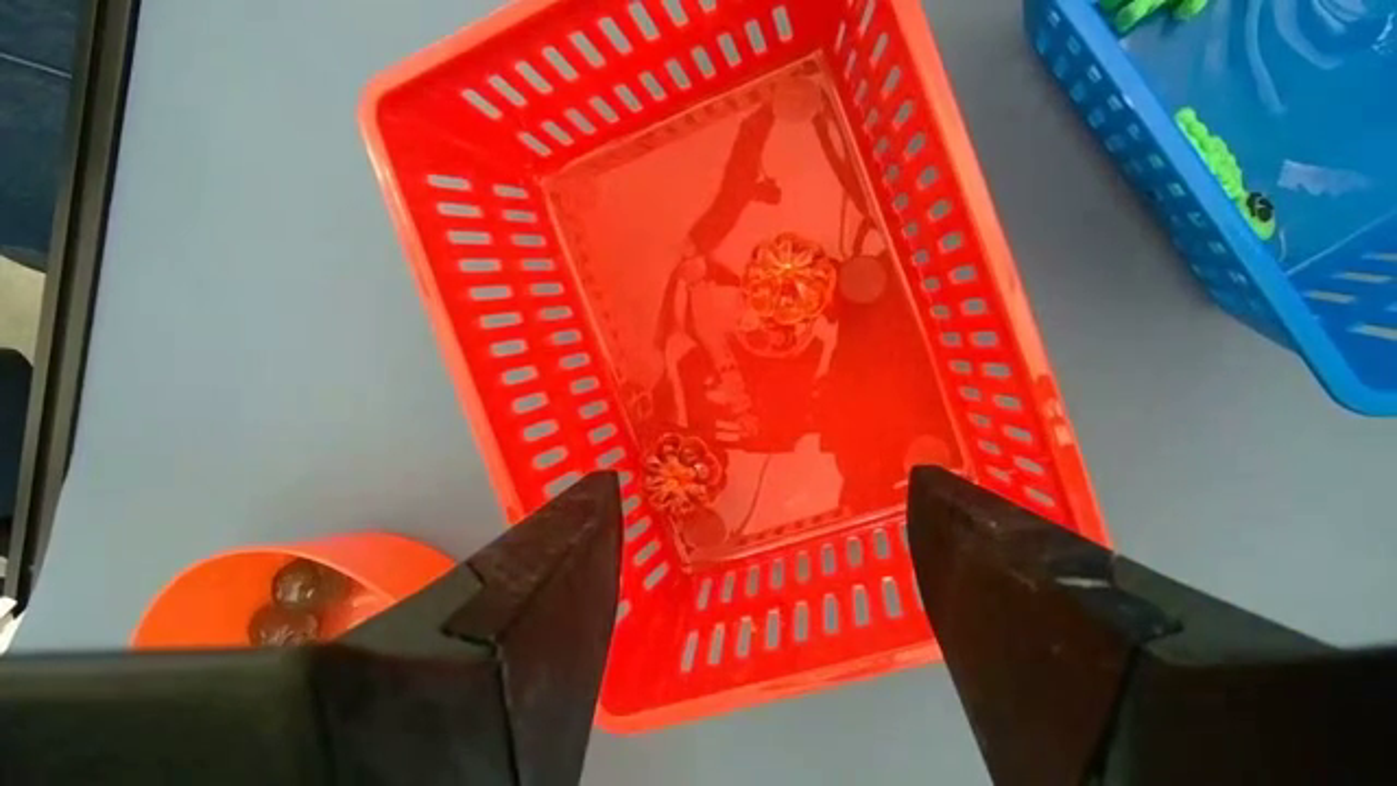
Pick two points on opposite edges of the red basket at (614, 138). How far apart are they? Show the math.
True span ~ 11.3 cm
Edge pixels: (472, 423), (1000, 231)
Span in the image = sqrt((1000 - 472)**2 + (423 - 231)**2) = 562 px
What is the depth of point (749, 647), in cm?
16.3
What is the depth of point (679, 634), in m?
0.18
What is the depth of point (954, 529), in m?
0.09
